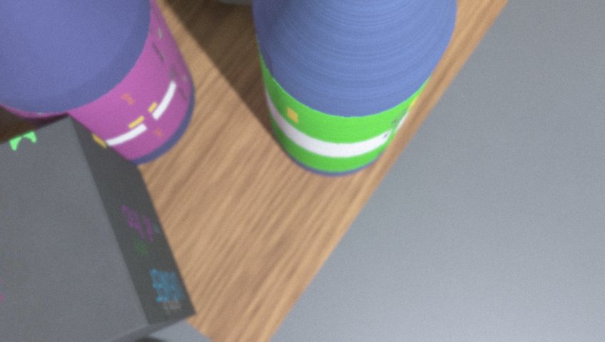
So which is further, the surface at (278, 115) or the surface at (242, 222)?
the surface at (242, 222)
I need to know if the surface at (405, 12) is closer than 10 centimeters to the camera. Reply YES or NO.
NO
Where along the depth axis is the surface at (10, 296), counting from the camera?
20.1 centimeters
